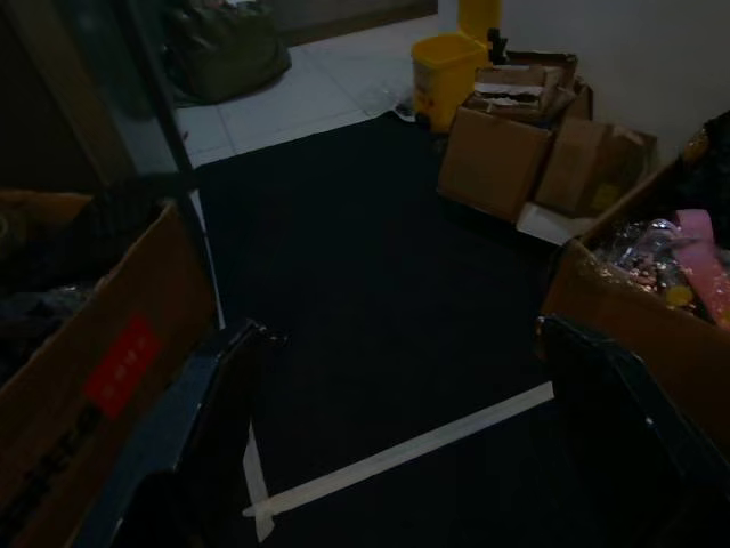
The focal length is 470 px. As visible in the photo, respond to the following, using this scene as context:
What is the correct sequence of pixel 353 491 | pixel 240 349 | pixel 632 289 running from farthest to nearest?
pixel 353 491 → pixel 632 289 → pixel 240 349

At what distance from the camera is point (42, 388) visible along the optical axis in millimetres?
411

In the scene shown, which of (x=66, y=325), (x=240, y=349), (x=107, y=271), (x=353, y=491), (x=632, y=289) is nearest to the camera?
(x=240, y=349)

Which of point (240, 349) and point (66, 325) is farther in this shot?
point (66, 325)

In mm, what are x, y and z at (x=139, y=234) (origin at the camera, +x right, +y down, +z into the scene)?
(-260, -46, 526)

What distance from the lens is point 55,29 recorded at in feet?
2.074

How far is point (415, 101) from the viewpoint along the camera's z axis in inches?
66.07

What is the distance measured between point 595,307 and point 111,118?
2.722 ft

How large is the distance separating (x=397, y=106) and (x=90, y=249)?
4.681 feet

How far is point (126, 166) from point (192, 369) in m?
0.821

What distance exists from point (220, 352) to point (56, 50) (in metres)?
0.767

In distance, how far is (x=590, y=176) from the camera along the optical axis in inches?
40.45

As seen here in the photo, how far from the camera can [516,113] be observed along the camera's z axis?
1112 mm

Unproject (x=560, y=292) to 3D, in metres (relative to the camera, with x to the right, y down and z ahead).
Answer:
(0.326, 0.030, 0.797)

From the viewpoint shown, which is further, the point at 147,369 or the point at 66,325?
the point at 147,369

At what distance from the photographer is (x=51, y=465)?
429 millimetres

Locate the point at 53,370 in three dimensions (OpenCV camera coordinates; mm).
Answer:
(-285, 85, 418)

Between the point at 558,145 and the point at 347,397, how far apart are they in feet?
2.421

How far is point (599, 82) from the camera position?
3.813ft

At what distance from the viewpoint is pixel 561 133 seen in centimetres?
106.6

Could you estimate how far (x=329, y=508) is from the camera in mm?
824

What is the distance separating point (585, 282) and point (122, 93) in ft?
2.911
